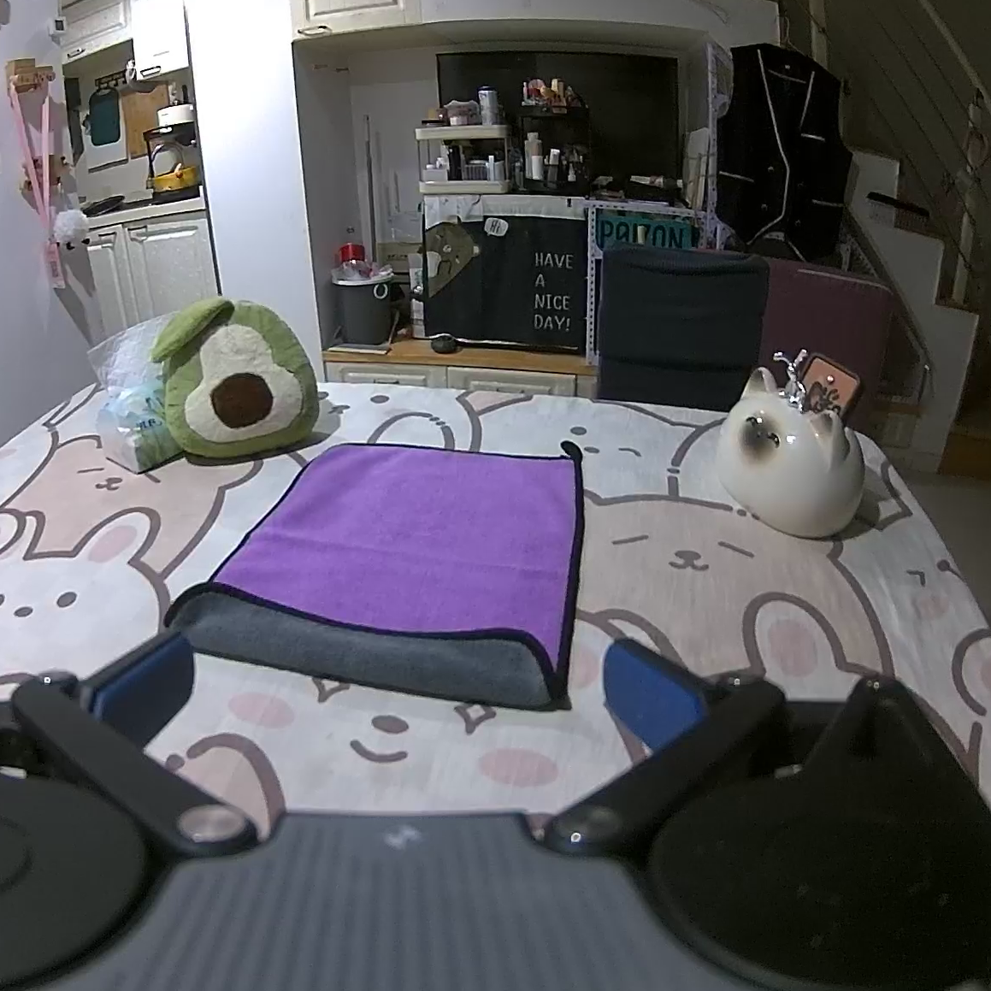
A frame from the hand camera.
10 cm of clearance, enough for the green avocado plush?
Answer: No.
How far off is the white cat-shaped ceramic at column 793, row 467 from whoever took this picture in centimeters?
Answer: About 50.9 cm.
